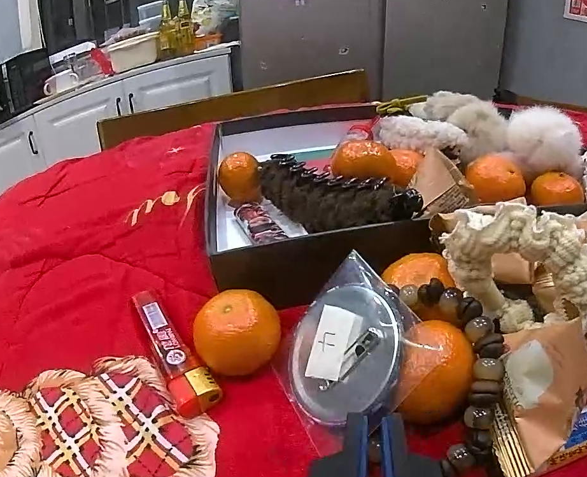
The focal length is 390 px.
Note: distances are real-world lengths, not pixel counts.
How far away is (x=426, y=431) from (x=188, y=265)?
0.16 m

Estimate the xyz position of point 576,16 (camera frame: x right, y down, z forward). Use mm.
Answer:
(802, -769, 843)

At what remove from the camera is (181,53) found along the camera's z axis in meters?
1.49

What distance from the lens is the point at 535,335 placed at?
4.00 inches

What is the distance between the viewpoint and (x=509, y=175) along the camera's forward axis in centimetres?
22.4

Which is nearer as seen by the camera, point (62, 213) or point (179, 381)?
point (179, 381)

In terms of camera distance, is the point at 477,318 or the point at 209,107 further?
the point at 209,107

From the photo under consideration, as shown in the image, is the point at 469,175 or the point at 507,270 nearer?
the point at 507,270

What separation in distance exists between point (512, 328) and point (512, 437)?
0.05 metres

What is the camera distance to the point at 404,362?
0.11m

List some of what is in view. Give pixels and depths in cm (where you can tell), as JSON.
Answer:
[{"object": "red lighter", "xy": [172, 350], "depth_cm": 16.3}, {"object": "wooden bead bracelet", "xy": [481, 344]}, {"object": "clear plastic bag", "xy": [347, 353]}, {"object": "dark open box", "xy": [306, 261], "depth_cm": 17.6}]

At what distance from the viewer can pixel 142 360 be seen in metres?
0.17

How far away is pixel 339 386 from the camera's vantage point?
4.66 inches

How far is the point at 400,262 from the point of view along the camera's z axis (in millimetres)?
167

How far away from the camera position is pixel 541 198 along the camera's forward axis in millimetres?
229

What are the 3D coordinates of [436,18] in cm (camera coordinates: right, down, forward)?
(42.0, -76.5, 109.9)

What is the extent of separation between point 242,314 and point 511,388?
0.10 metres

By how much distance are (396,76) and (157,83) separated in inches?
36.83
